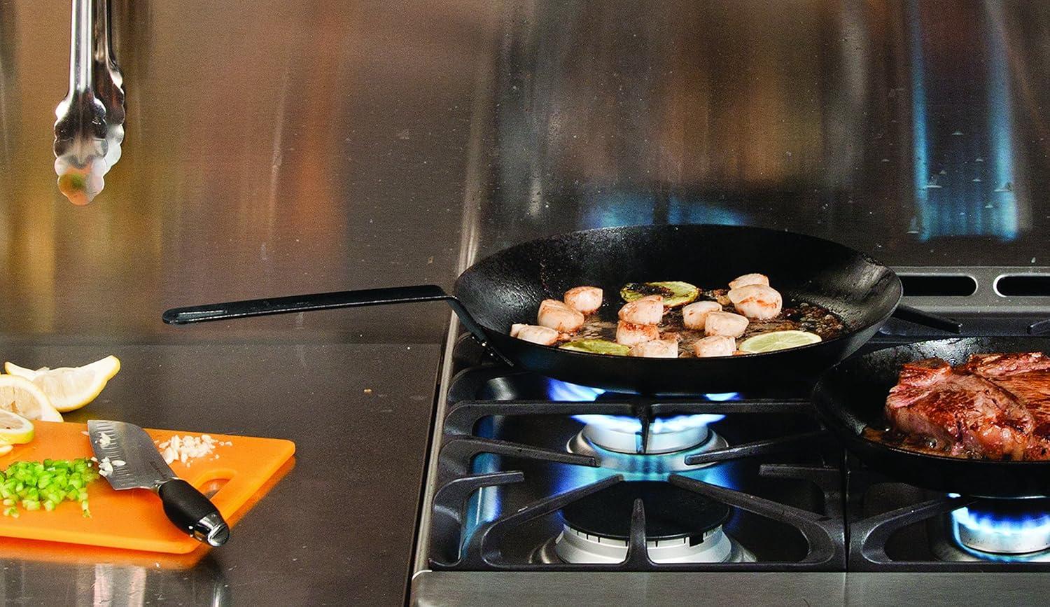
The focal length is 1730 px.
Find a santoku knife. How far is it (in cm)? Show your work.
Pixel: (155, 479)
Edges: (89, 420), (225, 541)
Size in the image = √((225 − 89)² + (541 − 420)²) = 182 px
True size ≈ 11.2 cm
Depth = focal length × true size / size in the image = 1730 × 11.2 / 182 = 106.5 cm
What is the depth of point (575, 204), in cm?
133.7
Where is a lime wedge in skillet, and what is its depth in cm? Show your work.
Pixel: (663, 289)
Edges: (619, 290), (699, 293)
Size in the image = √((699 − 619)² + (293 − 290)²) = 80 px
True size ≈ 6.0 cm
Depth = focal length × true size / size in the image = 1730 × 6.0 / 80 = 129.8 cm
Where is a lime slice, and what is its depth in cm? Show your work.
Pixel: (777, 342)
Edges: (738, 346), (819, 336)
Size in the image = √((819 − 738)² + (346 − 336)²) = 82 px
True size ≈ 5.6 cm
Depth = focal length × true size / size in the image = 1730 × 5.6 / 82 = 118.1 cm
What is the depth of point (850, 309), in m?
1.26
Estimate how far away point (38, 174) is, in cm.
133.8
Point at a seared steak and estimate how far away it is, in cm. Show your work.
Pixel: (959, 412)
Edges: (894, 386), (1029, 438)
Size in the image = √((1029 − 894)² + (438 − 386)²) = 145 px
True size ≈ 8.8 cm
Depth = focal length × true size / size in the image = 1730 × 8.8 / 145 = 105.0 cm
